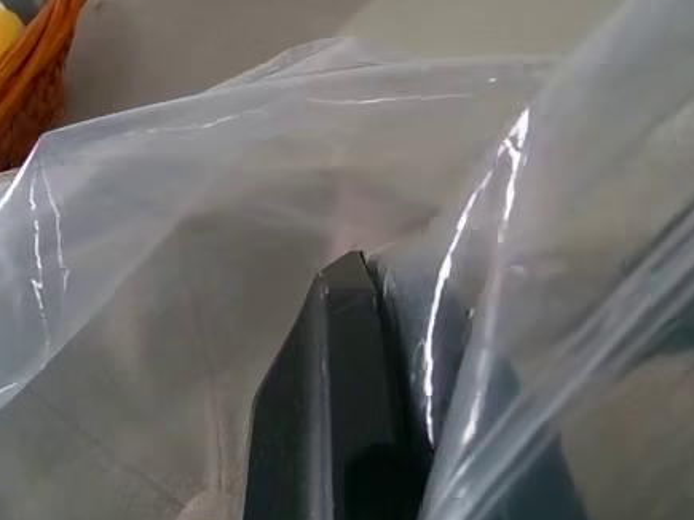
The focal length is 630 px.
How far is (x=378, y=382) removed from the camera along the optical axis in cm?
6.9

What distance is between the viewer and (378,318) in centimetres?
7.3

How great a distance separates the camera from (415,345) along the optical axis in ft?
0.246

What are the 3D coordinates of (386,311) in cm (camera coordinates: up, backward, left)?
(-0.6, -7.5, -0.5)

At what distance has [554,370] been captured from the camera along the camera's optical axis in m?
0.102

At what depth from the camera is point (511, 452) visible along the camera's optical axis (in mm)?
74

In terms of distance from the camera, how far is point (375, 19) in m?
0.289

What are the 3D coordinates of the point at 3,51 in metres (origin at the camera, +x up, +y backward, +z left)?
(0.083, -0.239, 0.136)

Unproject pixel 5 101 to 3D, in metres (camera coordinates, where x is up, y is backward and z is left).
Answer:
(0.062, -0.236, 0.133)

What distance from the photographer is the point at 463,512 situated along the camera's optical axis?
0.069 m

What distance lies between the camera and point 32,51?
0.812 ft

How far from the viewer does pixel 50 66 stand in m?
0.270
